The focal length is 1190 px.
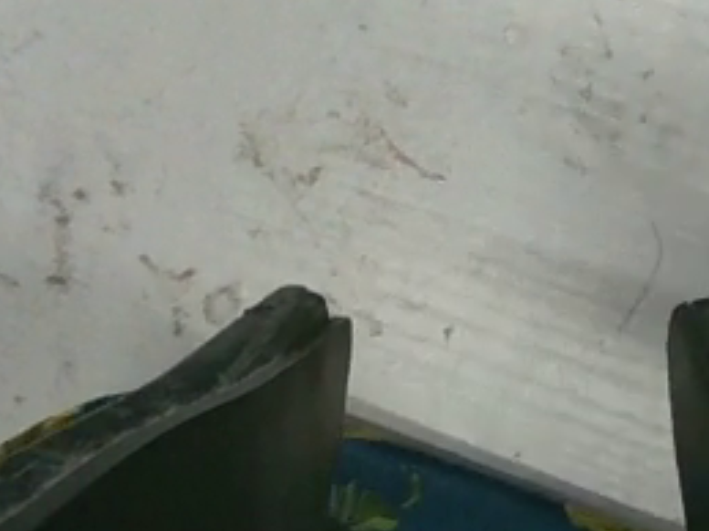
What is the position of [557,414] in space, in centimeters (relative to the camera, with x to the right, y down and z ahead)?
(3.6, 2.6, 21.0)

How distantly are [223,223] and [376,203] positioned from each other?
3.3cm

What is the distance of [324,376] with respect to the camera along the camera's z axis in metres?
0.14

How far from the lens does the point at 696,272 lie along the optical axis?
193mm

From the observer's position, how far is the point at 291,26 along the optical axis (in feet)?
0.72

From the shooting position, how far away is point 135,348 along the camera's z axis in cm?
24.9

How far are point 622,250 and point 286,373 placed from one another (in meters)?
0.10

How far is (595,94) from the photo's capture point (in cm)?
19.5

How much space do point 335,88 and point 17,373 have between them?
0.321ft

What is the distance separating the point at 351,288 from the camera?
0.734 feet

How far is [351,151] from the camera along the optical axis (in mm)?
218

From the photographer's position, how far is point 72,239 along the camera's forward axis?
25.1cm

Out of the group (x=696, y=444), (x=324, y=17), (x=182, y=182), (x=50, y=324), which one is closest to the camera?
(x=696, y=444)

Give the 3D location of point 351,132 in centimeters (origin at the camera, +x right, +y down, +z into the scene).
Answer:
(0.0, -2.4, 21.8)

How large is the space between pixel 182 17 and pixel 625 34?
0.09m

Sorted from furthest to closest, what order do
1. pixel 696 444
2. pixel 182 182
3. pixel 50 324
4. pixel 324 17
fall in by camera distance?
pixel 50 324, pixel 182 182, pixel 324 17, pixel 696 444

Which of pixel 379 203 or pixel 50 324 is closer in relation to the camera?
pixel 379 203

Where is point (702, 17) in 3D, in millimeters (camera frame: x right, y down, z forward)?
(56, -40, 185)

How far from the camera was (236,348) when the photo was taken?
0.395ft

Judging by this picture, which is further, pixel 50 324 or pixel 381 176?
pixel 50 324

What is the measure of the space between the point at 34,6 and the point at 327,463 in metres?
0.14
